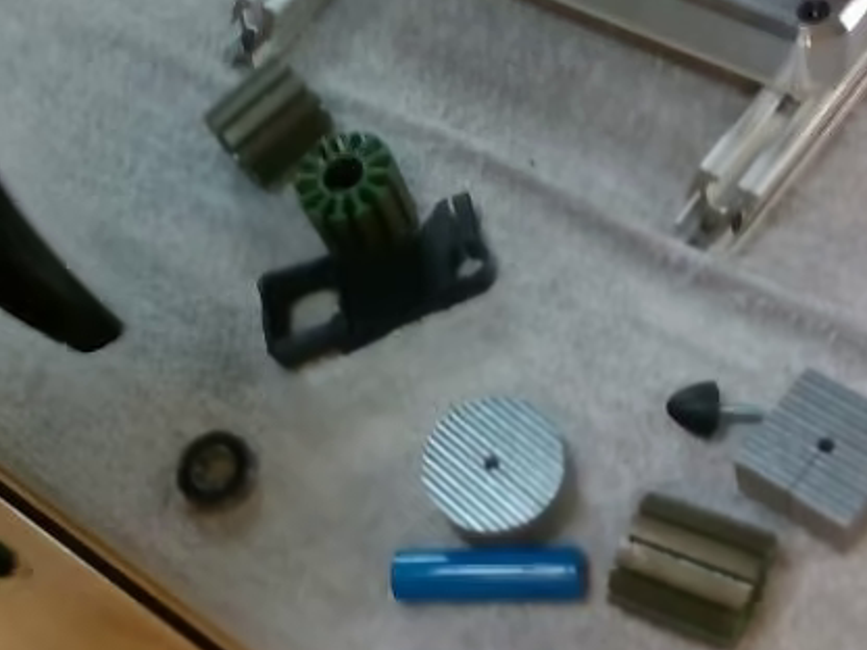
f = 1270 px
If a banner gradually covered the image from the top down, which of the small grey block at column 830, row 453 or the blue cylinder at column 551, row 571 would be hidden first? The small grey block
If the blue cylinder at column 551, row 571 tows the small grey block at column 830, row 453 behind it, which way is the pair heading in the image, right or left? Left
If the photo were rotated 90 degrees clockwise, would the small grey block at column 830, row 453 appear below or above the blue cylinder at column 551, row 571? Below
